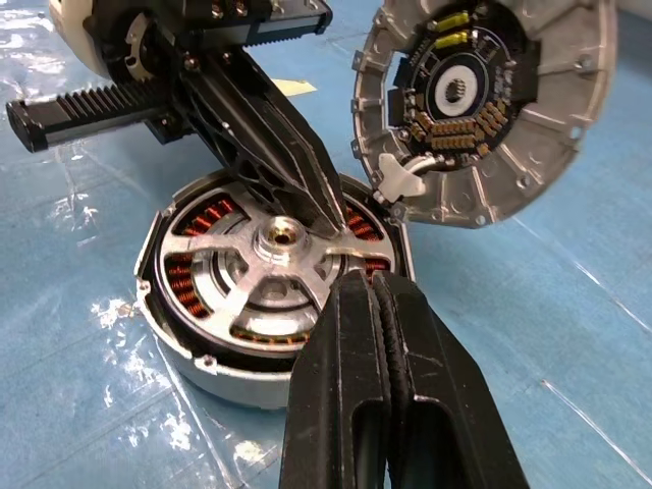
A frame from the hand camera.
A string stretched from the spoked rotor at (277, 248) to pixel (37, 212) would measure 14 centimetres.
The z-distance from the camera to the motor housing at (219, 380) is 12 centimetres.
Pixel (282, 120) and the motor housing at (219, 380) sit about 9 centimetres from each other.
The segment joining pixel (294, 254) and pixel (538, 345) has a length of 12 centimetres.
